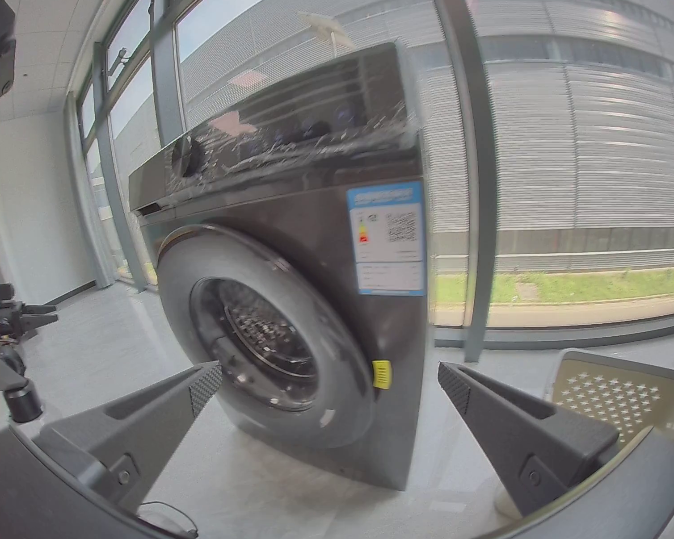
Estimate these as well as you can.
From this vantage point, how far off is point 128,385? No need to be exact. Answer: Its depth is about 83 centimetres.
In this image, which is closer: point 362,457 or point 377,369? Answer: Going with point 377,369.
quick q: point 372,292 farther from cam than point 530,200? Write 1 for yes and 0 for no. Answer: 0
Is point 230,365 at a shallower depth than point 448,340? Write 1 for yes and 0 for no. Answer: 1
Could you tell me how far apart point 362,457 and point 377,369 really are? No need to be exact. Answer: The distance is about 30 centimetres.
